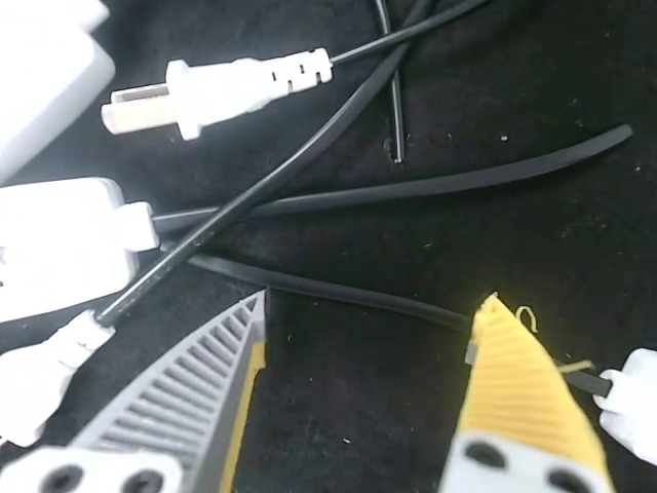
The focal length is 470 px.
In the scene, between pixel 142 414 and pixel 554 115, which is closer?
pixel 142 414

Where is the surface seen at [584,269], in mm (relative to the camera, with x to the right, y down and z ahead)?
(78, 9, 137)

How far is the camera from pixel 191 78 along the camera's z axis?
103 mm

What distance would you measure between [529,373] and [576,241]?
59mm

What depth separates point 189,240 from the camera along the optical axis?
115 mm

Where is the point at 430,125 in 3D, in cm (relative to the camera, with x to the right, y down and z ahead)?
(3.1, -3.1, 12.8)

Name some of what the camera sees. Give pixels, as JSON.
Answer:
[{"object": "black cord", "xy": [339, 292]}]

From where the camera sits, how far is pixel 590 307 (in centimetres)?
13.8

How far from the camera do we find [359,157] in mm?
128

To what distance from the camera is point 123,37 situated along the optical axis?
120 mm

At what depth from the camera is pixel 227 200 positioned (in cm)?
12.7

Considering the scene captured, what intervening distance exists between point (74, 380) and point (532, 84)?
0.151 meters

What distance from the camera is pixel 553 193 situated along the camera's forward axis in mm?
133

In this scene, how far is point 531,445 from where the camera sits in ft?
0.254

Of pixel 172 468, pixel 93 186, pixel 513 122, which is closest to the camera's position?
pixel 172 468

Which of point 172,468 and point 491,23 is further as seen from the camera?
point 491,23

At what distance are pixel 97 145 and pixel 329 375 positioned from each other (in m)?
0.090

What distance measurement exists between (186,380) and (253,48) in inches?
3.28
